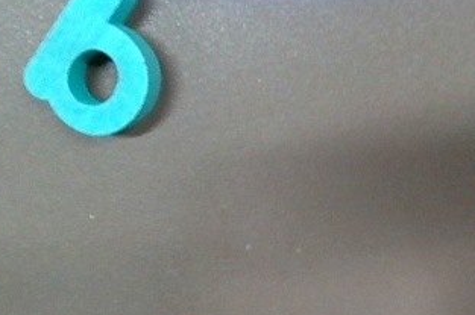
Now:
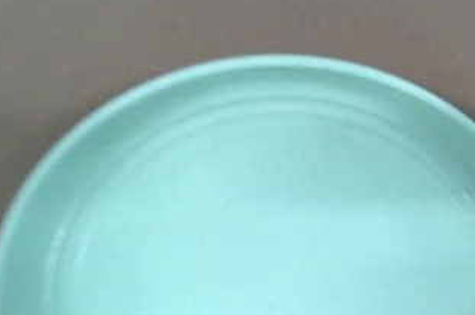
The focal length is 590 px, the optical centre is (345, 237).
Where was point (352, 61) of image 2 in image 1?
out of view
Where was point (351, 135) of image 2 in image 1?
out of view
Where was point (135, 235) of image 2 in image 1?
out of view
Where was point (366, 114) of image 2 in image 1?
out of view
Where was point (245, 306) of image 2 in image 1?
out of view
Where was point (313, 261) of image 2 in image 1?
out of view
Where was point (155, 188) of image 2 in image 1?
out of view
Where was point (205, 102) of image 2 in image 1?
out of view
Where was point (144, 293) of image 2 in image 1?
out of view
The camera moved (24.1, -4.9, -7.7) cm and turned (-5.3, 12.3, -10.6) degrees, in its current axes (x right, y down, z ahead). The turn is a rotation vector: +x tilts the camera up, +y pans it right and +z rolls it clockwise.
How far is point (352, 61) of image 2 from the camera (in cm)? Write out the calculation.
In image 1: out of view, so can't triangulate
Depth by eye ≈ 19.9 cm
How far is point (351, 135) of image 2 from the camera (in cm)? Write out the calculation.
In image 1: out of view, so can't triangulate
Depth by eye ≈ 20.0 cm
